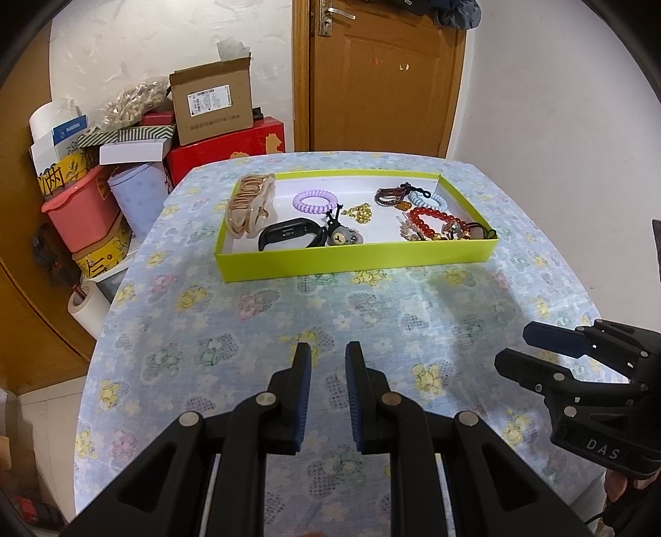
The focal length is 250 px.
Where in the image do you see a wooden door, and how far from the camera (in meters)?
(380, 74), 0.779 meters

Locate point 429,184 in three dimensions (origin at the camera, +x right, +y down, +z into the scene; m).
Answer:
(0.146, -0.142, 0.324)

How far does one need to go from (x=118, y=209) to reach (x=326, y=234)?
0.833 m

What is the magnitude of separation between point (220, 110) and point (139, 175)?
308 millimetres

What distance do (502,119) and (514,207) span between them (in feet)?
3.387

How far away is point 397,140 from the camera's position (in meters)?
1.068

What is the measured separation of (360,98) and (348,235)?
95.4cm

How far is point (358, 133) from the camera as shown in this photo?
964 mm

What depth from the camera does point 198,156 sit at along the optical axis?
0.645 meters

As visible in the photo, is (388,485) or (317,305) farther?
(317,305)

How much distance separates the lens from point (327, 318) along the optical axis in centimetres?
19.3

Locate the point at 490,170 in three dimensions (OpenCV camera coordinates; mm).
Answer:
(892, -614, 1069)

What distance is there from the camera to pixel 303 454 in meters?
0.127

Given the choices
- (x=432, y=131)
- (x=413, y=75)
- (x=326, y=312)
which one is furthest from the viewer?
(x=432, y=131)

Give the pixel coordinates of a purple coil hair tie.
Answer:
(315, 201)

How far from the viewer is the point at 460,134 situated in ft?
3.788

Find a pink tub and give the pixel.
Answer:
(82, 215)

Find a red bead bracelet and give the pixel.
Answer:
(425, 219)

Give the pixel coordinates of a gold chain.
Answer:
(359, 213)

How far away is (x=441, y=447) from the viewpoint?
6.3cm

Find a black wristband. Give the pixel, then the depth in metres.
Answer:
[288, 236], 0.247 metres

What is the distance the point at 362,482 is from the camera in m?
0.114

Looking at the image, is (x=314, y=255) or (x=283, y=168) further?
(x=283, y=168)
